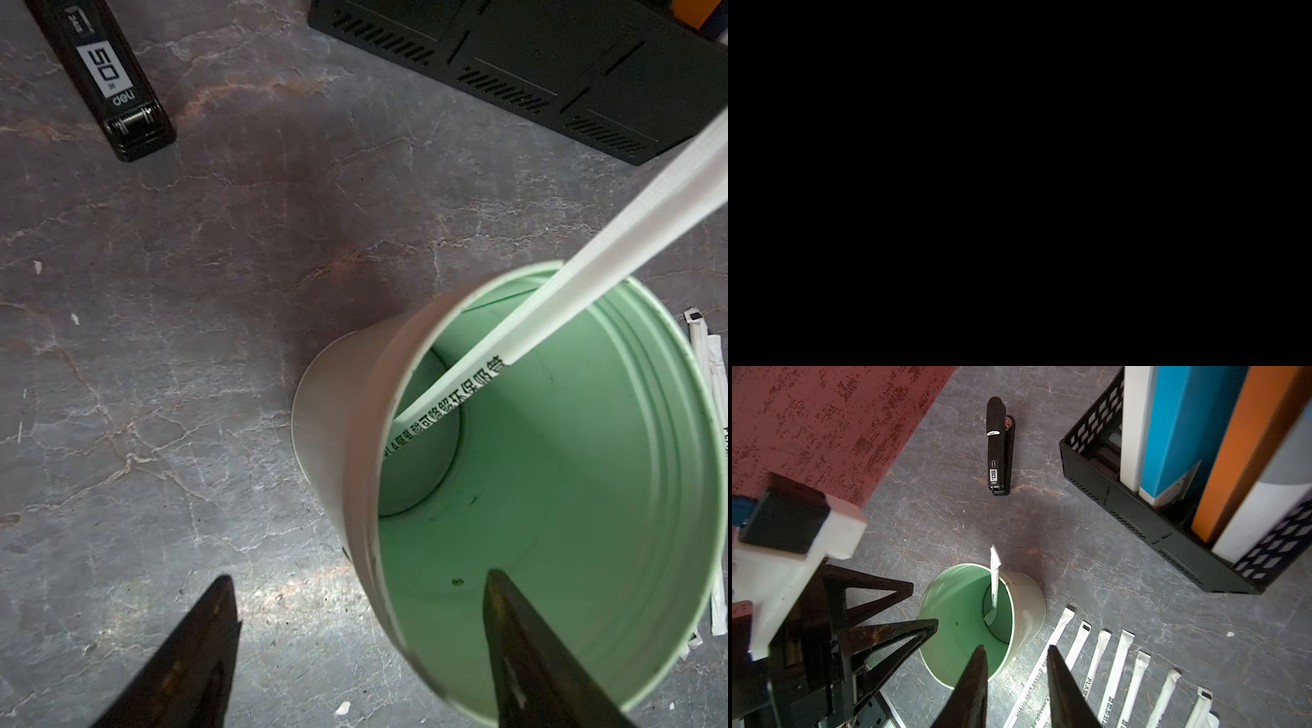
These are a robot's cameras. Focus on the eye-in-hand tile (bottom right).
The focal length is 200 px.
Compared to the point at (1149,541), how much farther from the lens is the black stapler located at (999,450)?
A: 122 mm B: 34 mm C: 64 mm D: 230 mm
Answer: C
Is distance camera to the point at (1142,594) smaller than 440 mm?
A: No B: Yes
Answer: B
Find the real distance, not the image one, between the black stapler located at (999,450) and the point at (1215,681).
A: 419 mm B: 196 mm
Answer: A
